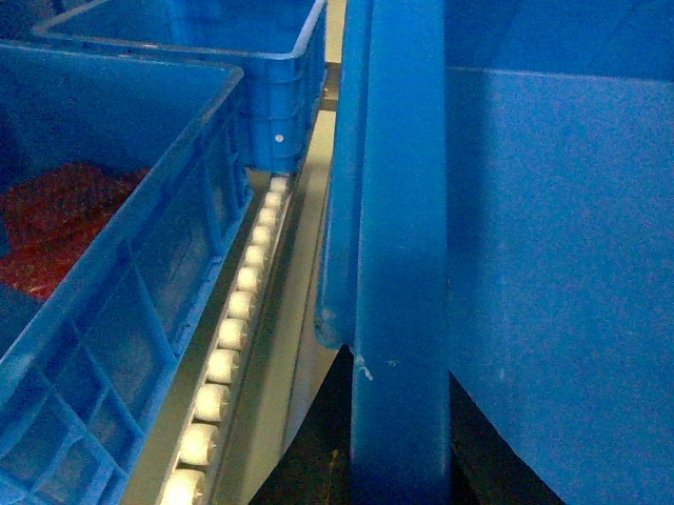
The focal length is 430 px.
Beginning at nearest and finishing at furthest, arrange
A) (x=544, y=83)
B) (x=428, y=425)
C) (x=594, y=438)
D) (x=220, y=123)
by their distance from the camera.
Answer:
(x=428, y=425) < (x=594, y=438) < (x=544, y=83) < (x=220, y=123)

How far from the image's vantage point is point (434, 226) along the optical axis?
7.4 cm

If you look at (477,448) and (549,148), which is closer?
(477,448)

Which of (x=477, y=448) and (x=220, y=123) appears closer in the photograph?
(x=477, y=448)

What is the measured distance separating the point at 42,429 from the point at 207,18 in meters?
0.856

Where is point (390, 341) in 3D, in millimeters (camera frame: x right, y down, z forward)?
(7, 13, 69)

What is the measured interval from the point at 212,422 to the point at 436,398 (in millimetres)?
335

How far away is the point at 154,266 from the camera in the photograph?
0.323 m

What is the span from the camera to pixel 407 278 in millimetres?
72

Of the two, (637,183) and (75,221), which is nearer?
(637,183)

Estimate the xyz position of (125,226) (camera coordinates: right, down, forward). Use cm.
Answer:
(-14.4, -2.3, 27.6)

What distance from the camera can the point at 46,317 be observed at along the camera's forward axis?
218mm

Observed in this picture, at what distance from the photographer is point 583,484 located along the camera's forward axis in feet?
0.633

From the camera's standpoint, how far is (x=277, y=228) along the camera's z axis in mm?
545

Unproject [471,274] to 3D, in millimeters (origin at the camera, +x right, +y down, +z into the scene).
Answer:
(75, 8, 255)

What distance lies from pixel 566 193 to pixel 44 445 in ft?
1.073

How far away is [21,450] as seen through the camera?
212 millimetres

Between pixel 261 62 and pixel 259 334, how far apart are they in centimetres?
31.3

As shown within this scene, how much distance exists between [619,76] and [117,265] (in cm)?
36.4

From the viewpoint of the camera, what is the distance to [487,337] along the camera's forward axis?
0.231 meters

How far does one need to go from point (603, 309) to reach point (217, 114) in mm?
347

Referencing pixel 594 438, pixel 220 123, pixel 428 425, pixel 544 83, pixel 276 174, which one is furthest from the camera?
pixel 276 174

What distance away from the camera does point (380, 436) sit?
2.50 inches
